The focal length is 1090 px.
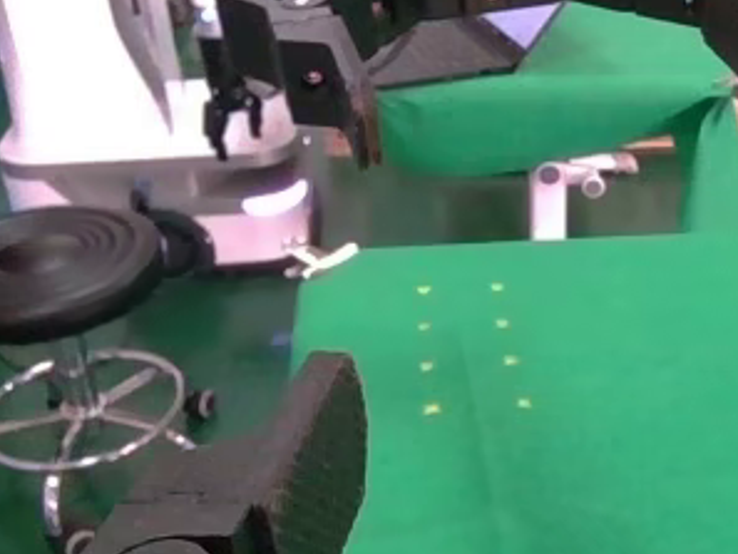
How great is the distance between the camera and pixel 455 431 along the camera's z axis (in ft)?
2.871

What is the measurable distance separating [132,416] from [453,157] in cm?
65.5

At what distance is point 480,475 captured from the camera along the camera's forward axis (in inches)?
32.44

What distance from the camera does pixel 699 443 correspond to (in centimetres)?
81.9

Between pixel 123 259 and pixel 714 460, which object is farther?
pixel 123 259

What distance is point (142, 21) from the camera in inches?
82.90

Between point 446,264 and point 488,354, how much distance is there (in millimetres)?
164

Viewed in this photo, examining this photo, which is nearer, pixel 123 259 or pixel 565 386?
pixel 565 386

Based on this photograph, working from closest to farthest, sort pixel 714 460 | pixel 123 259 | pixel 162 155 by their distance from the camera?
pixel 714 460
pixel 123 259
pixel 162 155

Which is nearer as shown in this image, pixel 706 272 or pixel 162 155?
pixel 706 272

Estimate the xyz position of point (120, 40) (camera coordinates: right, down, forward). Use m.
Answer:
(-0.420, -0.415, 2.091)

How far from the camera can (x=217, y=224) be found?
7.242ft

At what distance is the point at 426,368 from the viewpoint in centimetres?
95.2

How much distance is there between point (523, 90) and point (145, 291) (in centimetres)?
57.6

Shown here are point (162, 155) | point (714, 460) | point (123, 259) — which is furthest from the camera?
point (162, 155)

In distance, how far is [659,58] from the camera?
1558 millimetres

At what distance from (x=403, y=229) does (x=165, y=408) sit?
0.707 m

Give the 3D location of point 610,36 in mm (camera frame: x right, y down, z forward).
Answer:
(371, -375, 1659)

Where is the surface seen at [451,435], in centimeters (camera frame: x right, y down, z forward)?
(6.6, 12.7, 87.2)

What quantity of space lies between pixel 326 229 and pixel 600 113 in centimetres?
96.7

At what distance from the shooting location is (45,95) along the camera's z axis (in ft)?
6.996

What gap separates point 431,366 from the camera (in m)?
0.956

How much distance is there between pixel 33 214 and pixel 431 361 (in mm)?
893
